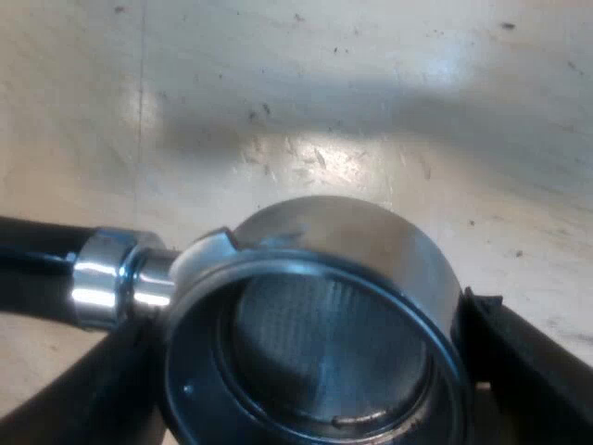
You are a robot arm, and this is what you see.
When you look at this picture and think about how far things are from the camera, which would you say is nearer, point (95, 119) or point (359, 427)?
Point (359, 427)

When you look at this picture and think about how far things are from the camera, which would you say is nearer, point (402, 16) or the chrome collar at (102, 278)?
The chrome collar at (102, 278)

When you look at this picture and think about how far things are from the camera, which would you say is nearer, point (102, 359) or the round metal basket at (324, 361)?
Point (102, 359)

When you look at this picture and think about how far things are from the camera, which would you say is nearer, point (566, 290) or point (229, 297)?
Point (229, 297)

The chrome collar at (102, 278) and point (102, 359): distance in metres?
Roughly 0.045 m

